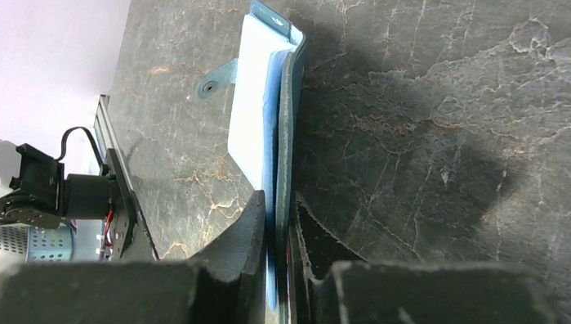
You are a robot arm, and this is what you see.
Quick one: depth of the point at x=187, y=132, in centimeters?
33.5 cm
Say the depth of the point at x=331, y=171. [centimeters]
18.0 cm
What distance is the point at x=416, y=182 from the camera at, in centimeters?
14.2 cm
